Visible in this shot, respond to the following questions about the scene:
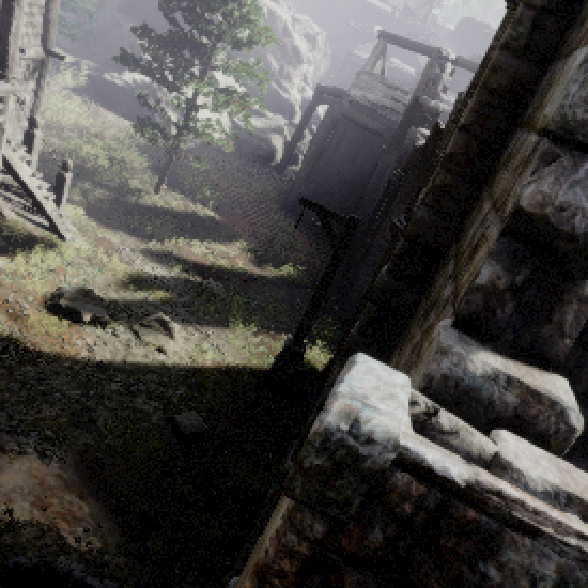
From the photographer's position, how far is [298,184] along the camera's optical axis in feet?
108

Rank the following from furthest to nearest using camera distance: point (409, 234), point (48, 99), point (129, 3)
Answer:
point (129, 3) > point (48, 99) > point (409, 234)

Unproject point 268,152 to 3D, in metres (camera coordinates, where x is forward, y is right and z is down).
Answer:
(38.87, -1.50, -7.15)

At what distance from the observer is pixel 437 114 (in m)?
27.1

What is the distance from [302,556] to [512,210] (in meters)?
2.43

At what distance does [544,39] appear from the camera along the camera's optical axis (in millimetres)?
6040

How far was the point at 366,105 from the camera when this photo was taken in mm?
31792

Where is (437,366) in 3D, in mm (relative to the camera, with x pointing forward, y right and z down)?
(3278, 673, 364)

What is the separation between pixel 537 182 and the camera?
352cm

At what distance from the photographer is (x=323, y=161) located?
32.7 m

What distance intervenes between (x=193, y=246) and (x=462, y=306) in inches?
831

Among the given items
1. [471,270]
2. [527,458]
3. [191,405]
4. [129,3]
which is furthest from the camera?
[129,3]

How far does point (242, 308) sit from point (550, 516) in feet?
65.1

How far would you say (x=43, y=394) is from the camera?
14.0m

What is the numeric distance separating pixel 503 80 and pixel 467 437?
4173mm

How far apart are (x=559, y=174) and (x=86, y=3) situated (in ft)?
104

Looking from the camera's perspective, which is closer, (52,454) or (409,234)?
(409,234)

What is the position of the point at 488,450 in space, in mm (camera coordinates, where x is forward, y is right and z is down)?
(2790, 797, 654)

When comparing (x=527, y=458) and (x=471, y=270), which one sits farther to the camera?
(x=471, y=270)

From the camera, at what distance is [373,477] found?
1.70 meters

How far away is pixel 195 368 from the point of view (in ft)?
57.2

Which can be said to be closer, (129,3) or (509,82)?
(509,82)

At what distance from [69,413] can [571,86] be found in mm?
12333
